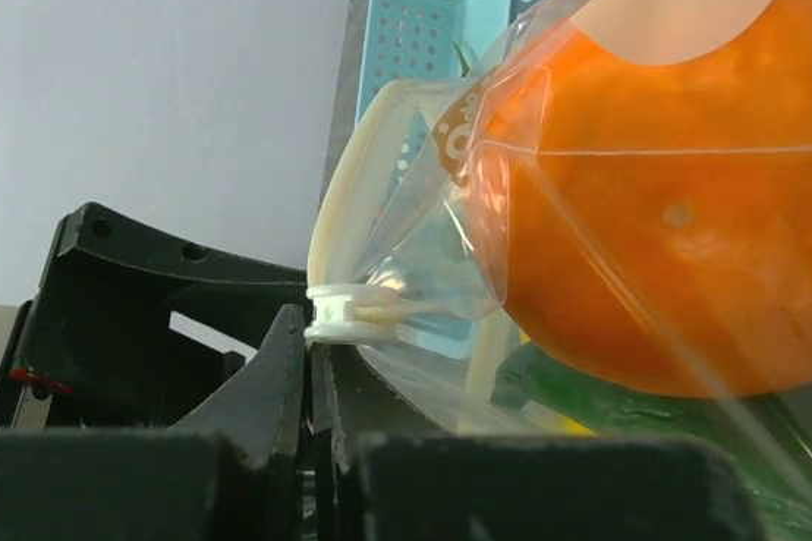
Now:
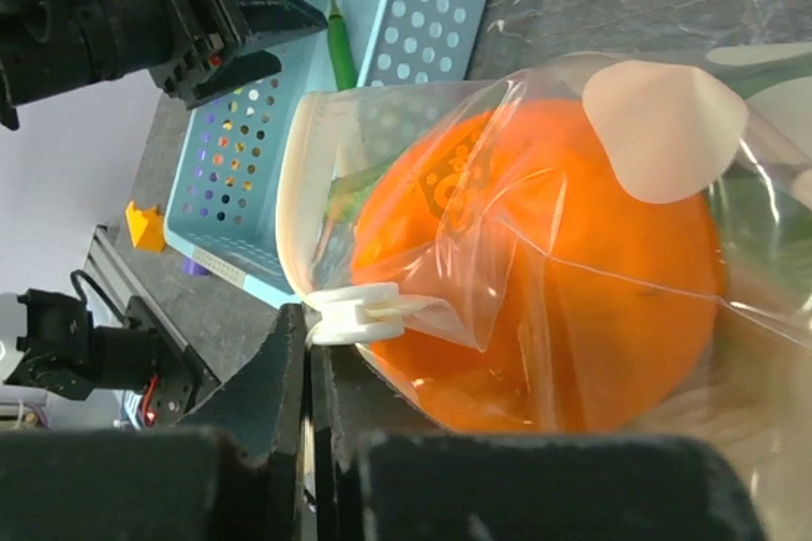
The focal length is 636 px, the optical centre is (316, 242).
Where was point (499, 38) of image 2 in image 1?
hidden
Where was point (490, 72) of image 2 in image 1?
hidden
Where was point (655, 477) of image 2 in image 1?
on the gripper
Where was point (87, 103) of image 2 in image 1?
[258, 207]
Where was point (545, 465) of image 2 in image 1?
on the gripper
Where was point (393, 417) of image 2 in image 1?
on the gripper
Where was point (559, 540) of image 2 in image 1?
on the gripper
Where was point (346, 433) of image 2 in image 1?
on the gripper
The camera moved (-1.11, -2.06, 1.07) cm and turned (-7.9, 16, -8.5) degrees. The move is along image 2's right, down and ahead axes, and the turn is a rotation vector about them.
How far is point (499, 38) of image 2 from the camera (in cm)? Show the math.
In image 1: hidden, so can't triangulate
Estimated depth ≈ 37.8 cm
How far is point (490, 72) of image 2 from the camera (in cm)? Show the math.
In image 1: hidden, so can't triangulate
Estimated depth ≈ 37.9 cm
